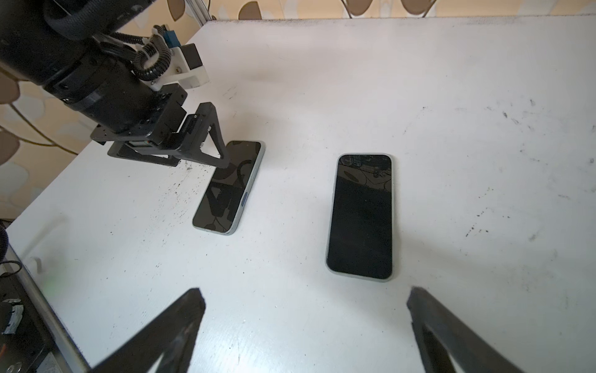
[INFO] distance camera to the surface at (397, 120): 31.9 centimeters
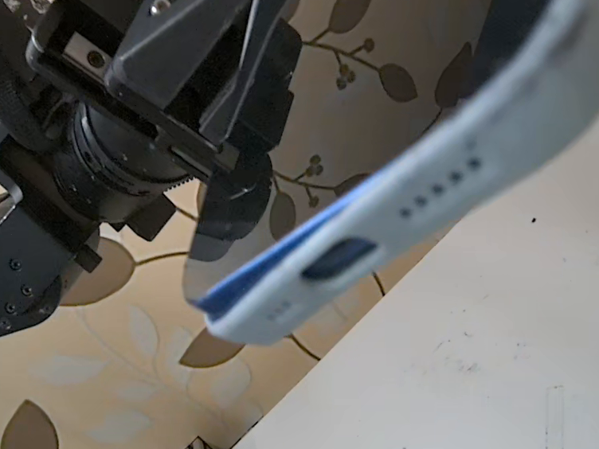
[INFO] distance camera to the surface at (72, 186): 24.2 centimeters
